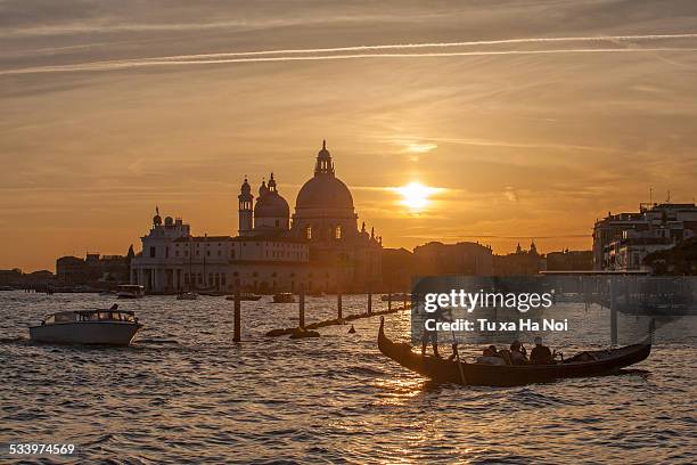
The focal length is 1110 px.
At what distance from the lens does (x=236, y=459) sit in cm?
2114

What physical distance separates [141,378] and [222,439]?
41.3ft

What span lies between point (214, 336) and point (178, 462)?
3801 cm

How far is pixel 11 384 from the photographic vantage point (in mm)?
34125

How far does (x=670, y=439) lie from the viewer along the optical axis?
2358cm

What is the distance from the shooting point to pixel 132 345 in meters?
49.8

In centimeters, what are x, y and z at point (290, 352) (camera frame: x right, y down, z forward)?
(-238, 496, 4575)

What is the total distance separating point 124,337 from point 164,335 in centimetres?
1123

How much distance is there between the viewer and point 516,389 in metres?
31.9

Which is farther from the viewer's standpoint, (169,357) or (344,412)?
(169,357)

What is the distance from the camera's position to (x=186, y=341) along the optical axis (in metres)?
54.7

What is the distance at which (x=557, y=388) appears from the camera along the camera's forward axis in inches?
1264

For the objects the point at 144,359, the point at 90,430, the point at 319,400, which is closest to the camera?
the point at 90,430

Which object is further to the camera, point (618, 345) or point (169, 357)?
point (618, 345)

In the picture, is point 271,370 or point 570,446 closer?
point 570,446

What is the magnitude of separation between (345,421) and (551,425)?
15.5 feet

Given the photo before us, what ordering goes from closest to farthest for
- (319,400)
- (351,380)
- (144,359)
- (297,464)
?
(297,464), (319,400), (351,380), (144,359)

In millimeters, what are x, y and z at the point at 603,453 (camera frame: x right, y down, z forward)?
(5053, 4374, 21984)

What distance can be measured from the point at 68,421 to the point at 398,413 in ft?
25.8

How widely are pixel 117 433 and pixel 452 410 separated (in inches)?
329

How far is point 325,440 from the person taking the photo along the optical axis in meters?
23.1

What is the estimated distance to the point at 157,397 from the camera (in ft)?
100

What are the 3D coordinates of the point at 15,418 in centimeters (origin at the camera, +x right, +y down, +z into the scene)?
(-793, 443, 2638)
